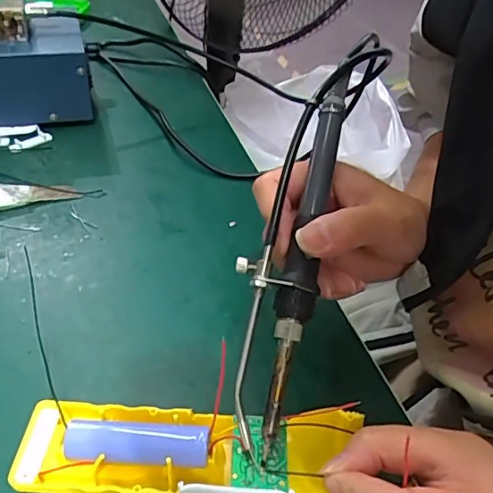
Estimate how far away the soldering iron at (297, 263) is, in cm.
26.1
